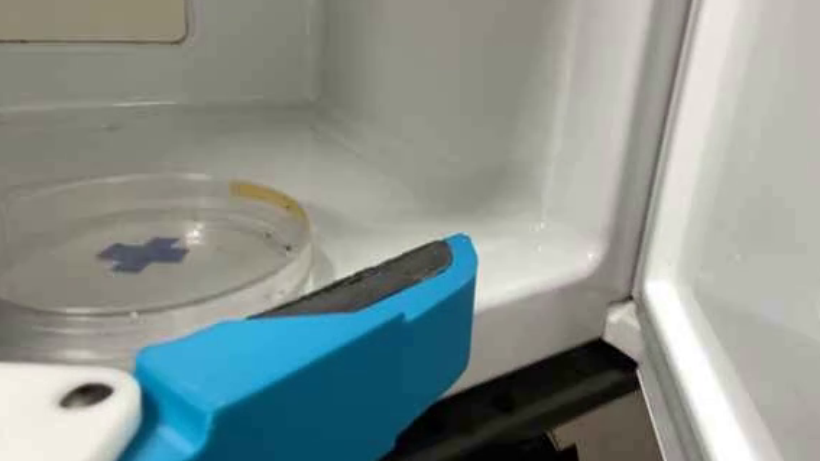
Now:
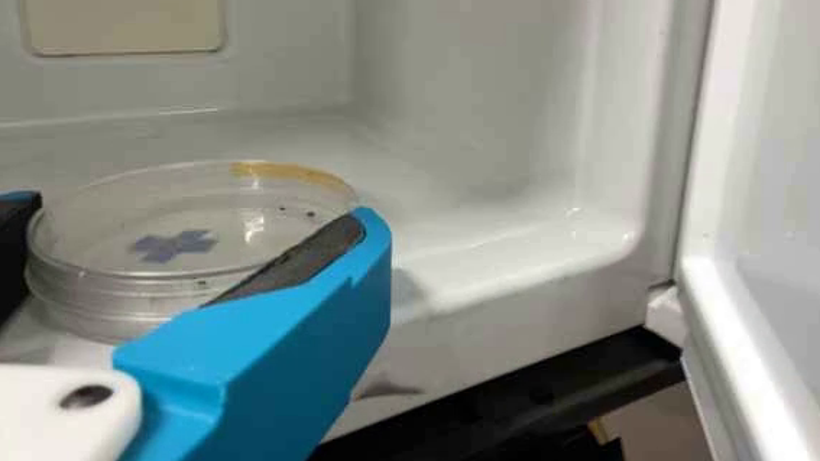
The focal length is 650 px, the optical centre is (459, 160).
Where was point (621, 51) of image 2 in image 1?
[594, 79]
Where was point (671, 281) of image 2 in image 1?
[630, 297]
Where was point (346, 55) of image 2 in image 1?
[312, 53]
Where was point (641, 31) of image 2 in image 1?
[615, 62]
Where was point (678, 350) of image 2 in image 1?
[634, 363]
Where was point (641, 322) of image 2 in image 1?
[599, 335]
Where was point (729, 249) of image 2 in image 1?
[689, 275]
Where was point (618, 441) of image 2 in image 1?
[574, 447]
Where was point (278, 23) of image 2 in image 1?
[244, 18]
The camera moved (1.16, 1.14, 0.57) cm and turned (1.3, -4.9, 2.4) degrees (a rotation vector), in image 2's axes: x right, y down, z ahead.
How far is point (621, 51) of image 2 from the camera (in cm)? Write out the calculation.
Match in image 1: (594, 79)
Lens distortion: small
Corrected for the turn = (594, 79) rotated by (-1.3, 4.9, -2.4) degrees = (649, 85)
Shift in y = 85 - 51 = 34 px
Pixels from centre = 85 - 160 = -75 px
Depth = (focal length * move down - pixels from centre * move ahead) / shift = (650 * 1.14 - (-75) * 0.57) / 34 = (741 - (-42.75)) / 34 = 783.75 / 34 = 23.1 cm
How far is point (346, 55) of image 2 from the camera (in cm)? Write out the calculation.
Match in image 1: (312, 53)
Lens distortion: small
Corrected for the turn = (312, 53) rotated by (-1.3, 4.9, -2.4) degrees = (366, 75)
Shift in x = 366 - 346 = 20 px
Pixels from centre = 366 - 459 = -93 px
Depth = (focal length * move right - pixels from centre * move ahead) / shift = (650 * 1.16 - (-93) * 0.57) / 20 = (754 - (-53.01)) / 20 = 807.01 / 20 = 40.4 cm
